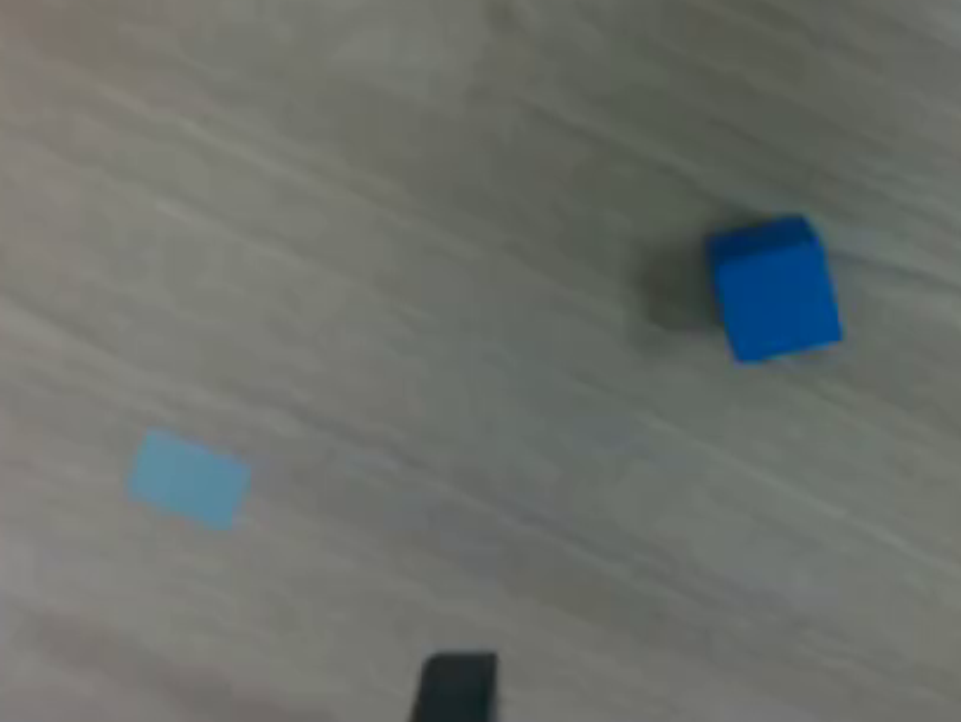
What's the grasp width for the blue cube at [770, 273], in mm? 25 millimeters
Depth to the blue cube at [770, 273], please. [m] 0.33 meters
